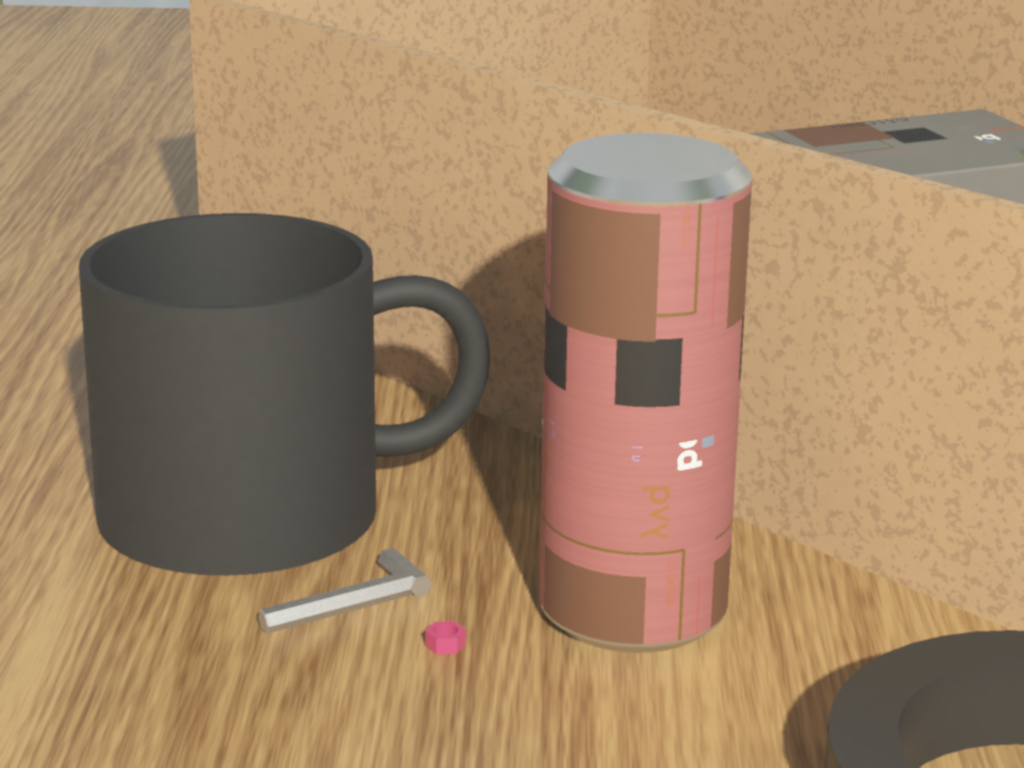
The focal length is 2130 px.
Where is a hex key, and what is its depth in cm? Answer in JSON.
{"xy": [351, 595], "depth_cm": 60.0}
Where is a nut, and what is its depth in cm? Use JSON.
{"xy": [445, 637], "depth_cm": 57.9}
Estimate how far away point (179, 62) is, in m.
1.183
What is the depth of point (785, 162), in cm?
60.9
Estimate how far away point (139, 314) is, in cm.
59.5
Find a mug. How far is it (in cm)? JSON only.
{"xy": [248, 388], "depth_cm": 60.0}
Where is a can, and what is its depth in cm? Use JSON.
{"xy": [641, 387], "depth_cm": 54.8}
